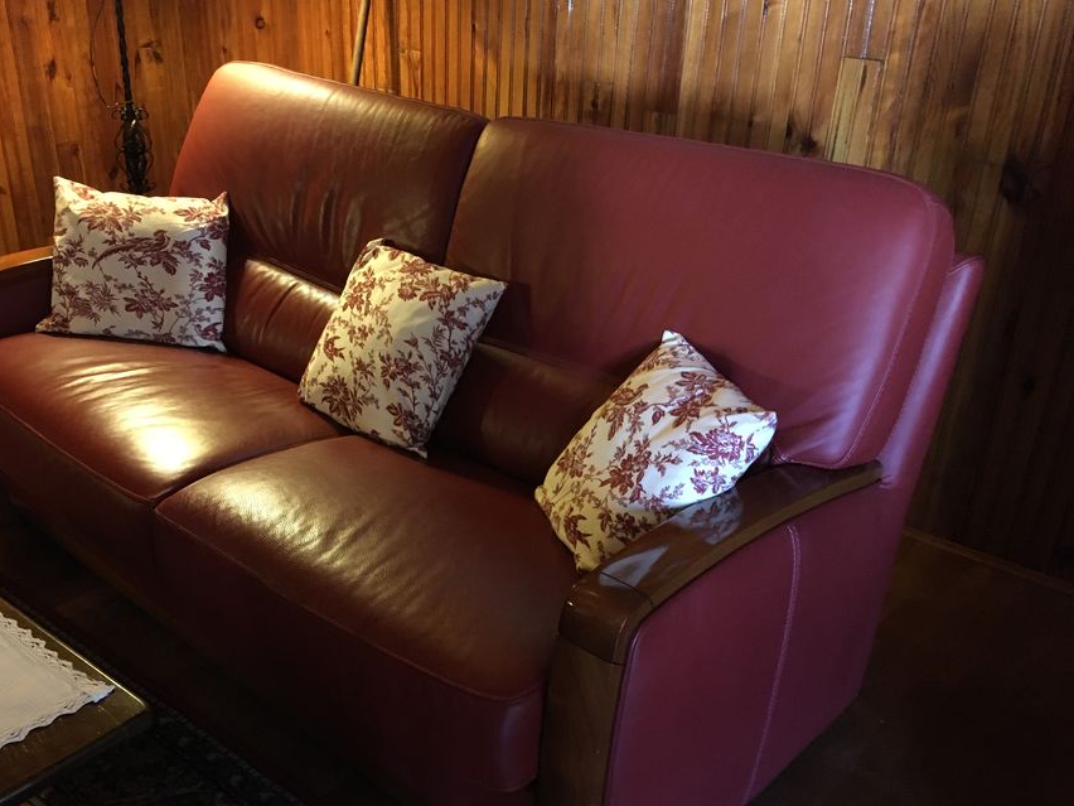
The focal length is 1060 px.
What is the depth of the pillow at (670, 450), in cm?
167.2
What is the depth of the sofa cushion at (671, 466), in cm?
167.2
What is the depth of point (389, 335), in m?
2.006
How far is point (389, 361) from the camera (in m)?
2.006
